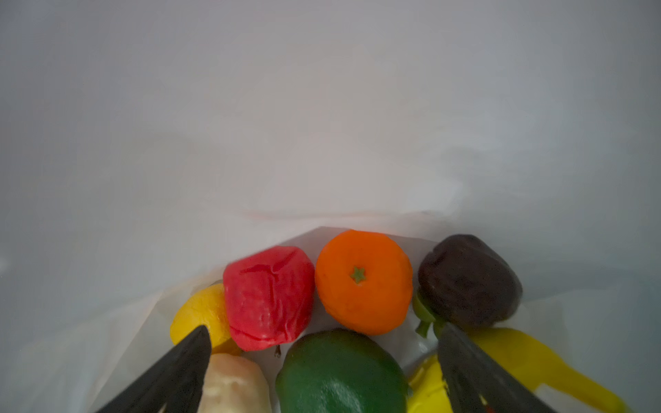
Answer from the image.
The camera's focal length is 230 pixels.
In this picture, how far from the camera is the spot at pixel (475, 261)?
(A) 0.150 m (B) 0.085 m (C) 0.265 m (D) 0.048 m
A
From where this photo was taken, how far away is the spot at pixel (447, 43)?
(A) 0.454 m (B) 0.083 m (C) 0.257 m (D) 0.146 m
C
Who is nearer to the camera, the spot at pixel (83, 194) or the spot at pixel (176, 257)?
(A) the spot at pixel (83, 194) (B) the spot at pixel (176, 257)
B
Estimate the distance between the camera and the spot at pixel (592, 38).
(A) 0.645 m (B) 0.380 m (C) 1.095 m (D) 0.224 m
D
Let me check the distance from the spot at pixel (592, 38) to the spot at pixel (500, 332).
(A) 0.135 m (B) 0.280 m
B
What depth does the camera see the spot at pixel (536, 87) at?
(A) 0.097 m (B) 0.146 m (C) 0.220 m (D) 0.331 m
C
How much distance separates the camera from the spot at pixel (500, 332)?
(A) 0.147 m (B) 0.276 m
A
